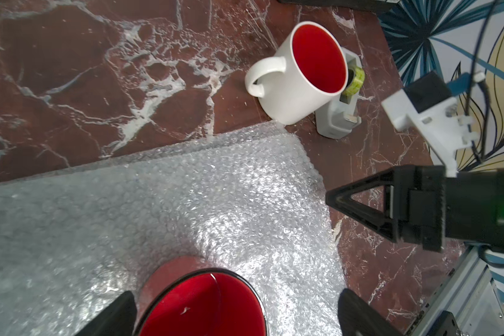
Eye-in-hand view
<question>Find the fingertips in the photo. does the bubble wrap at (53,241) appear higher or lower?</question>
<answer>higher</answer>
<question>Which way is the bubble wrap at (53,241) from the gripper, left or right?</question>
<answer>left</answer>
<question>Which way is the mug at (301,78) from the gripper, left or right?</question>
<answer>right</answer>
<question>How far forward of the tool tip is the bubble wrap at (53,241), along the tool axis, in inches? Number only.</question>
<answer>2.8</answer>
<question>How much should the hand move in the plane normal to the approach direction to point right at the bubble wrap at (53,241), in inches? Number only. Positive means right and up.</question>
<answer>-6.1, -1.3</answer>
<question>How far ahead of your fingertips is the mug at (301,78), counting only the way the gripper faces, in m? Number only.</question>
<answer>0.175</answer>
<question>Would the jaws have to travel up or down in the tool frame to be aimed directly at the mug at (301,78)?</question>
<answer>up</answer>
